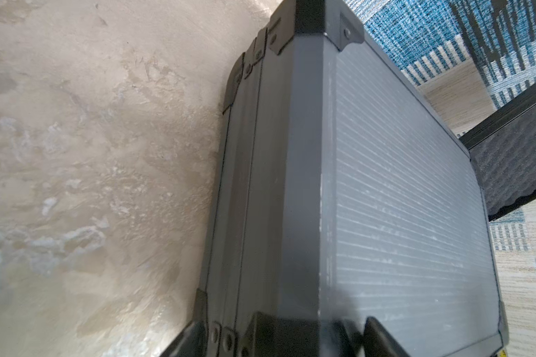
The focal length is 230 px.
- How much farther forward along the gripper's axis is the grey case at x=347, y=217 than the fingertips? Measure in millimeters.
- Approx. 23 millimeters
- You're looking through the wrist camera. How would you move to aim straight at the grey case at x=347, y=217? Measure in millimeters.
- Right by 28 millimeters; up by 35 millimeters
